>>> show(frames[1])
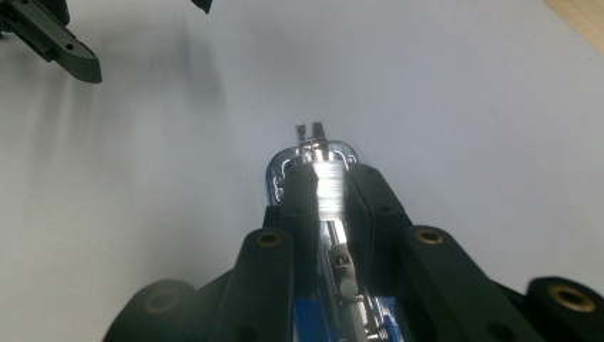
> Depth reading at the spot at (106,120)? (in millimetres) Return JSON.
{"answer_mm": 230}
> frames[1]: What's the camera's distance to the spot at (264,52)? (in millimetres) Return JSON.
{"answer_mm": 264}
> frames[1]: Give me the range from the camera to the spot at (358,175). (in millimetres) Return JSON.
{"answer_mm": 95}
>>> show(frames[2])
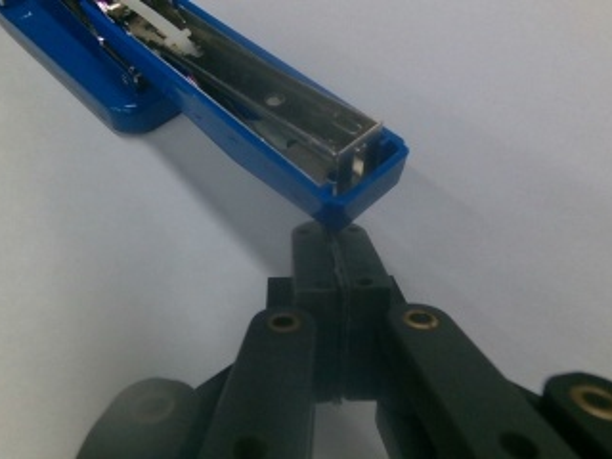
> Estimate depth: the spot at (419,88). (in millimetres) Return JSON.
{"answer_mm": 160}
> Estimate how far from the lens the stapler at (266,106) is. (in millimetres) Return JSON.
{"answer_mm": 101}
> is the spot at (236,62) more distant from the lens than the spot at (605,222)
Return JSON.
{"answer": false}
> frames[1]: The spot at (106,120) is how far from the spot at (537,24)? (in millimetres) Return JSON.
{"answer_mm": 361}
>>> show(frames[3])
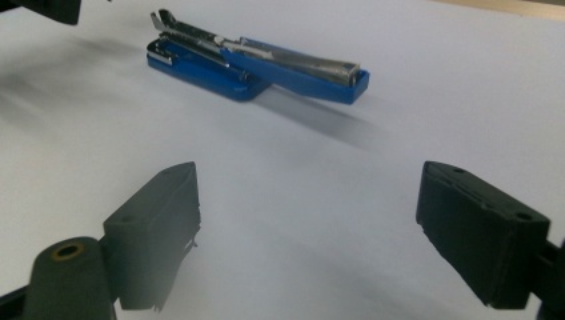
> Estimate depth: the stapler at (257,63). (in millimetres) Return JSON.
{"answer_mm": 205}
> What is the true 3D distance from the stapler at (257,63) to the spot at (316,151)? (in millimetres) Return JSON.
{"answer_mm": 77}
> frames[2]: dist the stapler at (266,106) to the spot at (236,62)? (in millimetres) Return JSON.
{"answer_mm": 20}
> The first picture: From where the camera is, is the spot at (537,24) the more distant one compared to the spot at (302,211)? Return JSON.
{"answer": true}
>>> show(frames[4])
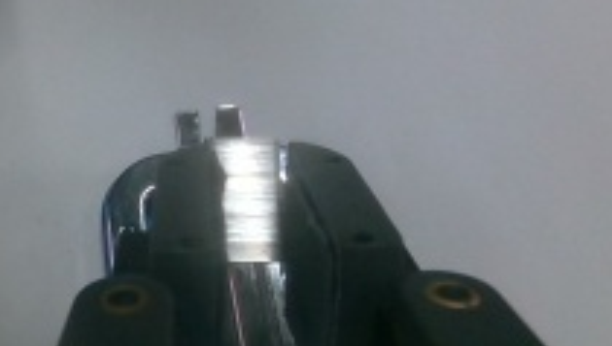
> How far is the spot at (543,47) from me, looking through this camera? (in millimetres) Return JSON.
{"answer_mm": 210}
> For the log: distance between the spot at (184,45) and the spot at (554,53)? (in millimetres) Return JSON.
{"answer_mm": 114}
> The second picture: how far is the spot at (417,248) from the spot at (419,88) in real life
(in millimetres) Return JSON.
{"answer_mm": 69}
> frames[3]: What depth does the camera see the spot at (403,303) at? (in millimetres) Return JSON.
{"answer_mm": 122}
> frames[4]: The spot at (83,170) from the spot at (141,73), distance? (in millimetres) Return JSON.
{"answer_mm": 36}
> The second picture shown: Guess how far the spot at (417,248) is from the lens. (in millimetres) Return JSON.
{"answer_mm": 126}
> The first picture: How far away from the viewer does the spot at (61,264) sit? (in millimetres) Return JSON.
{"answer_mm": 173}
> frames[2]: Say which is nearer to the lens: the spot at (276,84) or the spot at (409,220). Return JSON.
{"answer": "spot at (276,84)"}
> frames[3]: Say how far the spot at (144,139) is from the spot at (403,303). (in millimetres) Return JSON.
{"answer_mm": 188}
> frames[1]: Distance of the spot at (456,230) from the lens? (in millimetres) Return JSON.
{"answer_mm": 172}
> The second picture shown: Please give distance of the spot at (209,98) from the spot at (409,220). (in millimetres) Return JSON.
{"answer_mm": 69}
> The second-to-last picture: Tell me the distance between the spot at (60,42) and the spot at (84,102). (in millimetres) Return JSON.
{"answer_mm": 151}
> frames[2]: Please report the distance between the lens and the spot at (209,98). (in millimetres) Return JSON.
{"answer_mm": 106}
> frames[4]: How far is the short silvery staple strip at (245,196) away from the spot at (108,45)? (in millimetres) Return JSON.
{"answer_mm": 118}
